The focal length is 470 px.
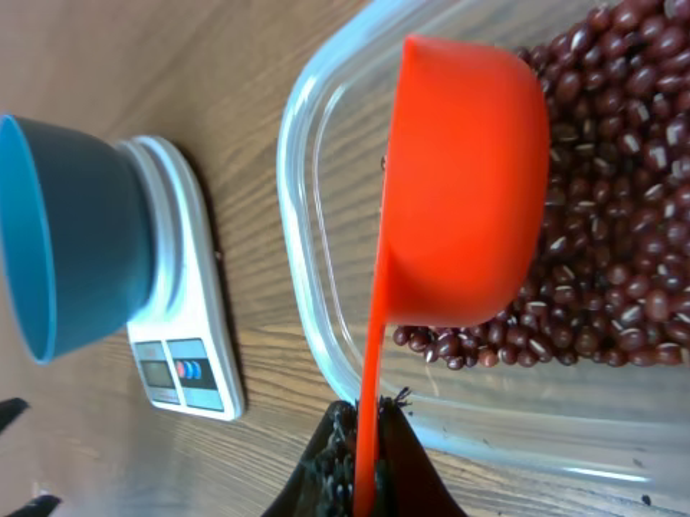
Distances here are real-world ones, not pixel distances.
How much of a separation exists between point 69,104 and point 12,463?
0.79 metres

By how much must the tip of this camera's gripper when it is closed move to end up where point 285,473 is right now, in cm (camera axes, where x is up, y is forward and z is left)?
(-10.7, 21.5, 4.5)

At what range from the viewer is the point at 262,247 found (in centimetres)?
30.0

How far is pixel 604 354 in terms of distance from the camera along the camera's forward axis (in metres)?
0.12

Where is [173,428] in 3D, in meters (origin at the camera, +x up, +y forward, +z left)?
(-0.158, 0.444, 0.158)

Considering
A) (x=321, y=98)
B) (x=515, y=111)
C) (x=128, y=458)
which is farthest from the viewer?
(x=128, y=458)

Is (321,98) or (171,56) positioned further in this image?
(171,56)

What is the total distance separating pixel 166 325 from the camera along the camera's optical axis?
368 millimetres

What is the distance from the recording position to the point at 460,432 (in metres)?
0.20

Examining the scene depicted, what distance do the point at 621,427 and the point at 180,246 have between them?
277 mm

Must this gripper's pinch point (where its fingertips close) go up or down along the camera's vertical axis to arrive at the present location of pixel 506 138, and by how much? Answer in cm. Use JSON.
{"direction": "up", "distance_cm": 5.8}

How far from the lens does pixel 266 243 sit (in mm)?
297

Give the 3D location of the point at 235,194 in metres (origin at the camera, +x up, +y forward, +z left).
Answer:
(0.043, 0.318, 0.073)

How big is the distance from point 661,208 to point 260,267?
23.3 cm

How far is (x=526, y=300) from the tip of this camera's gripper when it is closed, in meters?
0.07

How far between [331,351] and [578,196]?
0.09 meters

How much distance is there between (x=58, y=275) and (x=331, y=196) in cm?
16.0

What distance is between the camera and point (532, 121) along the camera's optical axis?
3.69 inches

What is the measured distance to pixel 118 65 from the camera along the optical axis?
44.8 cm

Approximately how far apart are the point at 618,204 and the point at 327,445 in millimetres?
104

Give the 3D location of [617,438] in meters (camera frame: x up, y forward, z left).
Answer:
(-0.062, 0.153, -0.093)

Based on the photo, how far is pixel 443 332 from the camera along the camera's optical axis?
0.490 feet

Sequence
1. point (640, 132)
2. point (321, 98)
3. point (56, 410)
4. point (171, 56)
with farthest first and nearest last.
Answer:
1. point (56, 410)
2. point (171, 56)
3. point (321, 98)
4. point (640, 132)

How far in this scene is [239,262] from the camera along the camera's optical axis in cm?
32.2

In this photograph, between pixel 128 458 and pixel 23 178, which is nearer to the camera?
pixel 23 178

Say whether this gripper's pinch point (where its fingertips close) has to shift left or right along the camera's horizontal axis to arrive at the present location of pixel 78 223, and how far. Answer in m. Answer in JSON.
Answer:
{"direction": "left", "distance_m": 0.159}

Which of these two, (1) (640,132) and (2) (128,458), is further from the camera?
(2) (128,458)
